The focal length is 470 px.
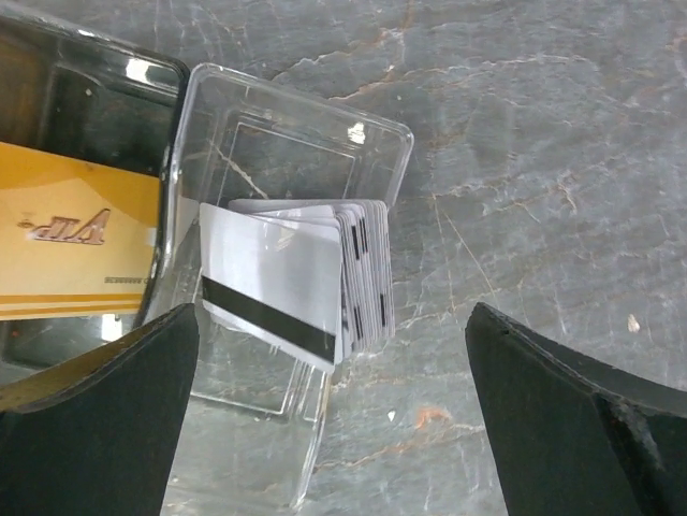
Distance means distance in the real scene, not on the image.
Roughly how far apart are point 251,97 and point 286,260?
86 millimetres

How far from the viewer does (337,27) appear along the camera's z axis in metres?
0.220

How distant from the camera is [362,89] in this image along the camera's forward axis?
0.741 ft

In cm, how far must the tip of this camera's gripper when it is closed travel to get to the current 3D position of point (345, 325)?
2.9

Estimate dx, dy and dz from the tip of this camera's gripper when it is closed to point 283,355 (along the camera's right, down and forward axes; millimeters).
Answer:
(-28, 34, 94)

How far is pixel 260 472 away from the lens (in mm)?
252

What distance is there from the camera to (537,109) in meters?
0.236

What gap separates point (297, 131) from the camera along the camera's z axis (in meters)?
0.226

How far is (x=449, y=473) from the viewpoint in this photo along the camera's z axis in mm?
264

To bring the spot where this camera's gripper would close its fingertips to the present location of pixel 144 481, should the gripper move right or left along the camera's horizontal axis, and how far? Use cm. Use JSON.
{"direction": "left", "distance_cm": 4.2}

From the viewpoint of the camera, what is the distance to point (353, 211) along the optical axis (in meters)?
0.169

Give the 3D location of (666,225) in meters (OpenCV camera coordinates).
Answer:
(0.175, -0.018, 0.253)

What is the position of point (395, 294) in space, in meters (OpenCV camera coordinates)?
(0.027, 0.019, 0.243)

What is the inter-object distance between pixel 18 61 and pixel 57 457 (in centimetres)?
18.2

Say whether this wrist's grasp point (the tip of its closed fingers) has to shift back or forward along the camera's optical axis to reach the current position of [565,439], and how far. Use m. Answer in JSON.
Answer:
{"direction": "back", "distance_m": 0.063}

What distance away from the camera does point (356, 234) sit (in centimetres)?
17.0

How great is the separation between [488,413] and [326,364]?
0.236ft

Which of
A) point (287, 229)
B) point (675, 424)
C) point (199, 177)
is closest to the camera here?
point (675, 424)

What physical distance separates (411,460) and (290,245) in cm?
15.1

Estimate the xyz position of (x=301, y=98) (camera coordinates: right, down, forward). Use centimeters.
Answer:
(-2.1, -7.7, 22.4)

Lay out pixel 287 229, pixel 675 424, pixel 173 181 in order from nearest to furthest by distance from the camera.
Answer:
1. pixel 675 424
2. pixel 173 181
3. pixel 287 229

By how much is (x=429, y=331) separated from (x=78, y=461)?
19.3 cm

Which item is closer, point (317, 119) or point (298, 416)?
point (317, 119)

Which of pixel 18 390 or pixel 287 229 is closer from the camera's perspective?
pixel 18 390

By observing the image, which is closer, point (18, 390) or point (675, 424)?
point (675, 424)

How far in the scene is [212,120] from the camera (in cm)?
22.0
